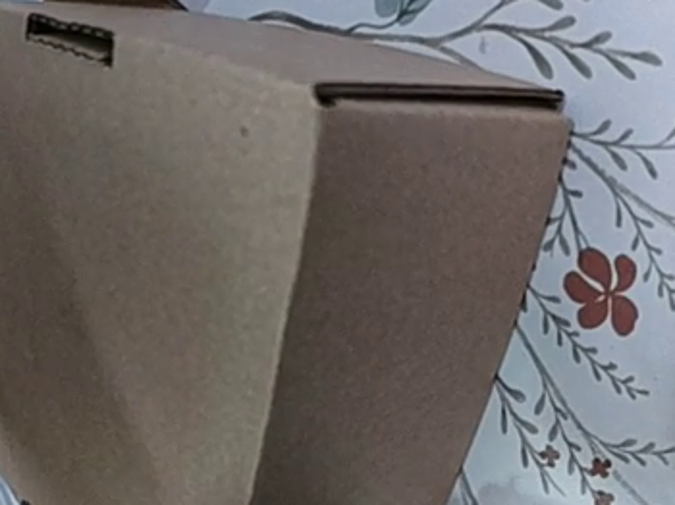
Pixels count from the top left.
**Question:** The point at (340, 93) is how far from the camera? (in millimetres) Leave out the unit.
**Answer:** 61

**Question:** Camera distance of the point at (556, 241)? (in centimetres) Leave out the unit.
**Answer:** 10.7

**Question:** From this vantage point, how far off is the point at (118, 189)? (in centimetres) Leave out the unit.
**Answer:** 8.2

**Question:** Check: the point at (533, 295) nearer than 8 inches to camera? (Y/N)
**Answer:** Y.

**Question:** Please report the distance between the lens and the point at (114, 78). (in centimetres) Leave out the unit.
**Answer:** 7.8

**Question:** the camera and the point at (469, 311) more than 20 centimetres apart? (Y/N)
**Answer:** N.

